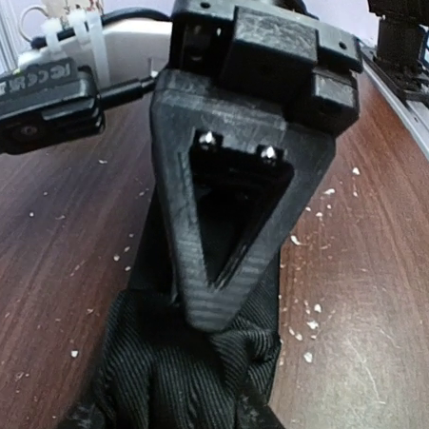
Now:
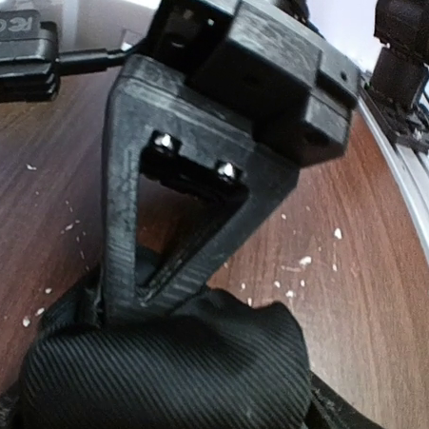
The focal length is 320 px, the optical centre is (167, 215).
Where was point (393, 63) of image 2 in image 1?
[392, 31]
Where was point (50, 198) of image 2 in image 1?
[120, 183]
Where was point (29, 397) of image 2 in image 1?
on the gripper
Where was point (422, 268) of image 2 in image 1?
out of view
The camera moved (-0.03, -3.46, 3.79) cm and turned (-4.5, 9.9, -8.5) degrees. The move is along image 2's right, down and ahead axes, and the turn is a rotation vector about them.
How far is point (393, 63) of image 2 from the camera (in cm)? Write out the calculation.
Same point in image 1: (392, 31)
Lens distortion: too large to triangulate
Depth ≈ 25.9 cm
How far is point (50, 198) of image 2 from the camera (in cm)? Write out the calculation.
Same point in image 1: (120, 183)
Lens distortion: too large to triangulate
Depth ≈ 16.0 cm
